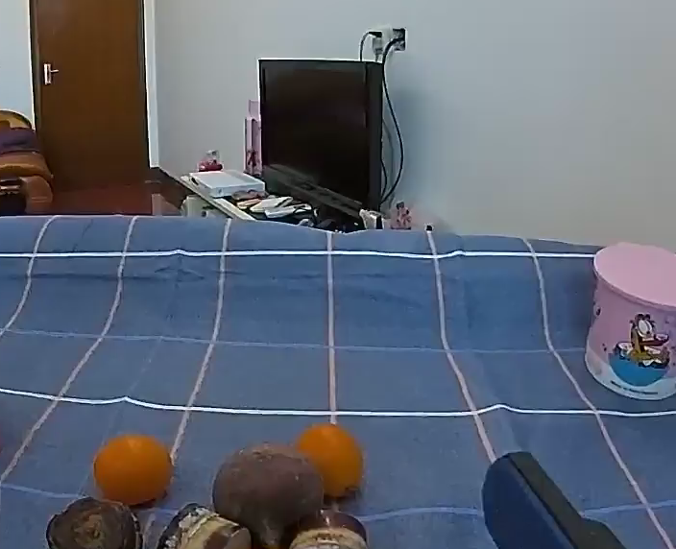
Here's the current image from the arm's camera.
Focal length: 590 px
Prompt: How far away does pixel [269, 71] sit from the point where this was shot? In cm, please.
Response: 212.4 centimeters

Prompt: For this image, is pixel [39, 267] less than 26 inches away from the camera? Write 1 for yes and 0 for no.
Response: 1

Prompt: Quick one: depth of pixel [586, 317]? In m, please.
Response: 0.468 meters

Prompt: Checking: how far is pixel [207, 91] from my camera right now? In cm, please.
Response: 323.4 centimeters

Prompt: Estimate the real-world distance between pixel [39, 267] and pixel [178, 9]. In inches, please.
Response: 139.8 inches

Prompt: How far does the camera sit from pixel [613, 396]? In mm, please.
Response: 386 millimeters

